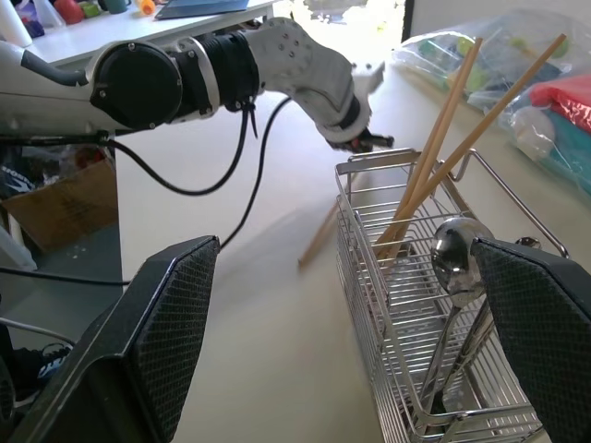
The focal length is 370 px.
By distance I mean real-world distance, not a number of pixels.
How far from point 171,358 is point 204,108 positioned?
10.77 inches

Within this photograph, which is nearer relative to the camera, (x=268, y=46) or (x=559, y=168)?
(x=268, y=46)

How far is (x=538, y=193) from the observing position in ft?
1.50

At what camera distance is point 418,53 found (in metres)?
0.69

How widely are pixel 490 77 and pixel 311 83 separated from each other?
0.40 metres

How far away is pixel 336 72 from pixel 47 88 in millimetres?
241

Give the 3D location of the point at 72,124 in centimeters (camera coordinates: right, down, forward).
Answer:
(-16.5, -7.4, 27.4)

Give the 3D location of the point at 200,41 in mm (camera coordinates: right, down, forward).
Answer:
(-73, -148, 295)

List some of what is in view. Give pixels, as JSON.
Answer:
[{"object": "metal spoon", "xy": [454, 258]}]

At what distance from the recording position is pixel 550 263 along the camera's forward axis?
0.242 feet

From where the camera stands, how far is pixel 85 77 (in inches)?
10.42

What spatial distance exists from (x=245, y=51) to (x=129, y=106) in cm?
10.7

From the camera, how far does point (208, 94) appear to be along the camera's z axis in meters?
0.30

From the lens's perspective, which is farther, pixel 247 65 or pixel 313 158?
pixel 313 158

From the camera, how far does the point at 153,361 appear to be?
62 mm

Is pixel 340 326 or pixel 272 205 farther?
pixel 272 205

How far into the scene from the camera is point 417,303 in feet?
1.16

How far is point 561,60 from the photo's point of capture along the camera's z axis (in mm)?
587
